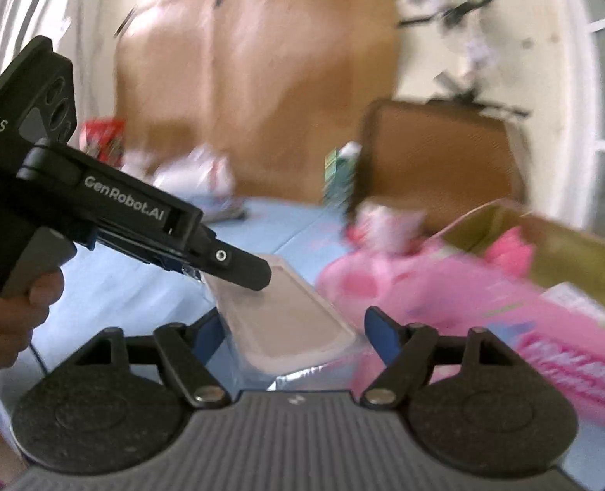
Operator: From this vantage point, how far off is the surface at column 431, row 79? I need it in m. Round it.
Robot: 0.48 metres or so.
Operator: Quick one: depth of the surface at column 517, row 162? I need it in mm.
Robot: It's 463 millimetres away.
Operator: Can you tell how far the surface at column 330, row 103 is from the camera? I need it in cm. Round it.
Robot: 55 centimetres, roughly.
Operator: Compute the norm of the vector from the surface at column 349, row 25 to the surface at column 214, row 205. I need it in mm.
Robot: The distance is about 463 millimetres.
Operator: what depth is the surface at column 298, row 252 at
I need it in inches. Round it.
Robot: The camera is 13 inches from the surface at column 298, row 252.
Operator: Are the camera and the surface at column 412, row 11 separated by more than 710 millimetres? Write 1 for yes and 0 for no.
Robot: 0
